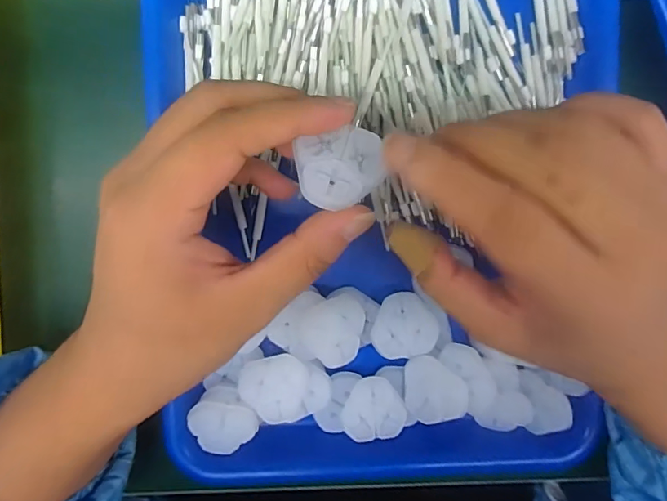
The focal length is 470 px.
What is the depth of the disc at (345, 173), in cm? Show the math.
Opposite edges: (295, 168), (386, 168)
Actual span ≈ 3.6 cm
Span in pixels = 386 - 295 = 91 px
Distance from the camera = focal length · actual span / span in pixels = 470 · 3.6 / 91 = 18.6 cm
